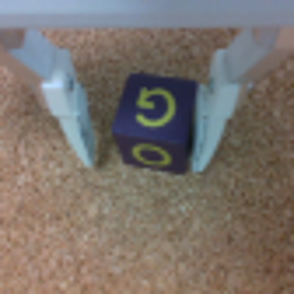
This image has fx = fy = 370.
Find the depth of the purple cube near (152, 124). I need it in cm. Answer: Roughly 16.3 cm from the viewpoint.
